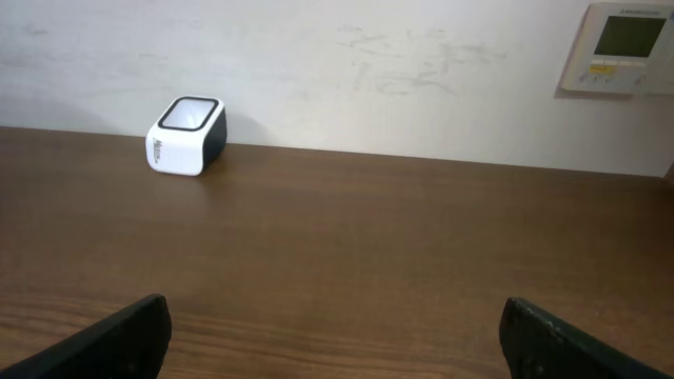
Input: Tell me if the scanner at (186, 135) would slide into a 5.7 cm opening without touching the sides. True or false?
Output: false
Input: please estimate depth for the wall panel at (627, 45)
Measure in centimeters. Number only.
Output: 51.3
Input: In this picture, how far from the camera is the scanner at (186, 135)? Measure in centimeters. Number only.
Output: 49.9
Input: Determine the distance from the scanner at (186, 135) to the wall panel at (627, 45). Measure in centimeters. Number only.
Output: 67.4
